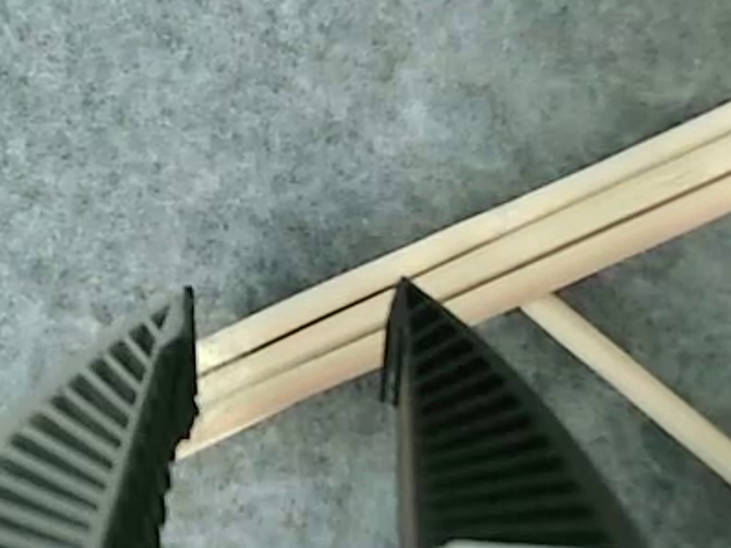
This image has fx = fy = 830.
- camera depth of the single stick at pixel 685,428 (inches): 6.0
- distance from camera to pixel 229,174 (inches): 6.0
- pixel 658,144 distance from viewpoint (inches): 6.0
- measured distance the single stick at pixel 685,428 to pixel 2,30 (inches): 5.6
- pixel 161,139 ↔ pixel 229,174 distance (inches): 0.6
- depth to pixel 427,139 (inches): 6.1
